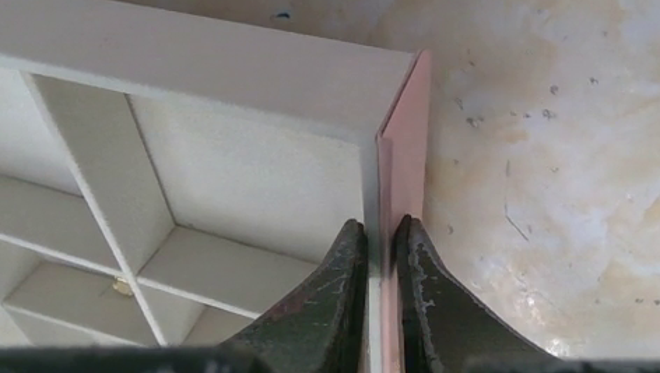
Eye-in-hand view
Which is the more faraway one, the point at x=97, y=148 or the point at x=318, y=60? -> the point at x=97, y=148
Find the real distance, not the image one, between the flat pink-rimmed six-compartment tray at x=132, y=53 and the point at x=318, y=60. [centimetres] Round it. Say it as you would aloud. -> four centimetres
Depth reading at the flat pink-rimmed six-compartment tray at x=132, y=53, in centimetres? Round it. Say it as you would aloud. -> thirteen centimetres
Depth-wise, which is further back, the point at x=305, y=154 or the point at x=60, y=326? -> the point at x=60, y=326
